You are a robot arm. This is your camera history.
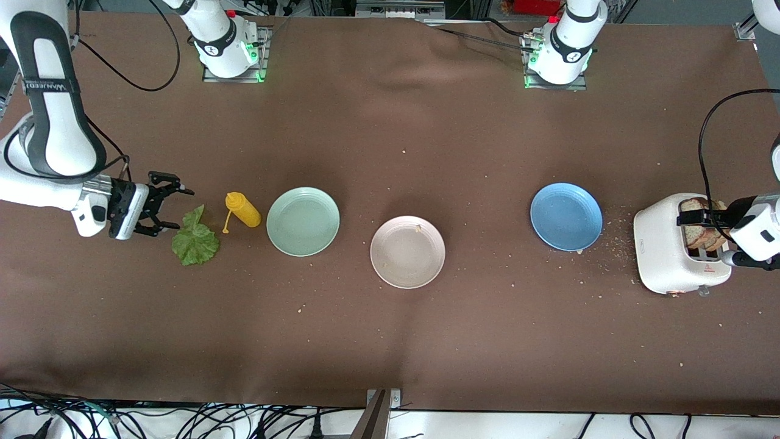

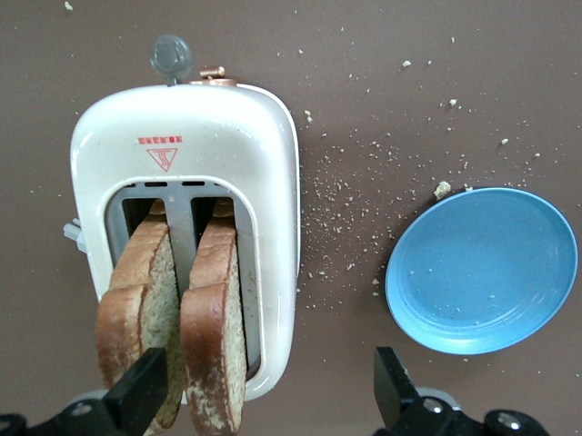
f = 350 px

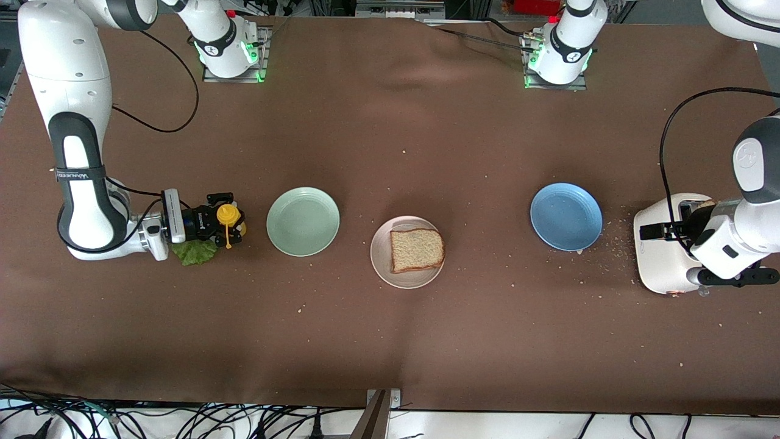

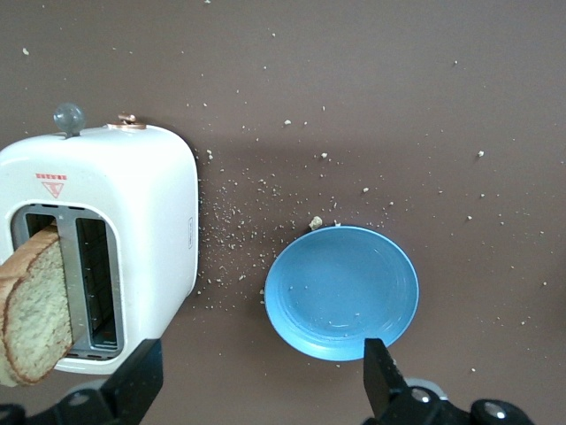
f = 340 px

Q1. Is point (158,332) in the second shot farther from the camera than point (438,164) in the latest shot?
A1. No.

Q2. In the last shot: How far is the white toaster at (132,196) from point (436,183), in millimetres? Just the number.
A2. 336

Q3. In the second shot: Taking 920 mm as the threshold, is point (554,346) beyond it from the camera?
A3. No.

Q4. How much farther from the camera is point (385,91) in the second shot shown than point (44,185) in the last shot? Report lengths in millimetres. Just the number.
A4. 67

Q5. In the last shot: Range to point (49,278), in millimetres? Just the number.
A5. 273

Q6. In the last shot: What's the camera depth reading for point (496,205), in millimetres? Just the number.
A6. 418

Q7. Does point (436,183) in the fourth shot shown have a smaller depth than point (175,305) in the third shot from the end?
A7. No.

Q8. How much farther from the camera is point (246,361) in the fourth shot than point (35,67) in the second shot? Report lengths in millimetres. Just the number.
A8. 180

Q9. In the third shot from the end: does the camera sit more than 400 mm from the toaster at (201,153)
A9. No.

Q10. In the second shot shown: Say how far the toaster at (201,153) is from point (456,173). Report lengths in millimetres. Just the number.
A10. 269

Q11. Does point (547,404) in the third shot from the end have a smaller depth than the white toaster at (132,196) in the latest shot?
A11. No.

